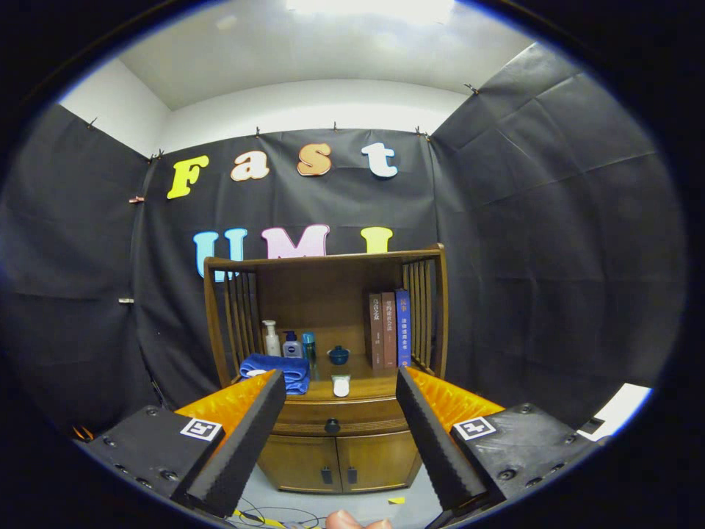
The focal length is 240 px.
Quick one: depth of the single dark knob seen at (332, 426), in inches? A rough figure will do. Approximately 17 inches.
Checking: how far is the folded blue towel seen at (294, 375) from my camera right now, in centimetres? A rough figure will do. Approximately 53 centimetres.
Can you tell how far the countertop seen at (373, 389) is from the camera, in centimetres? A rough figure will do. Approximately 52 centimetres.
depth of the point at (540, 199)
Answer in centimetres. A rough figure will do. Approximately 65 centimetres.
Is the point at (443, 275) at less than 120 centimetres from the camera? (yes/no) Yes.
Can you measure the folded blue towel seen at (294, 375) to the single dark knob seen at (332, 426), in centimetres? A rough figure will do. Approximately 18 centimetres.
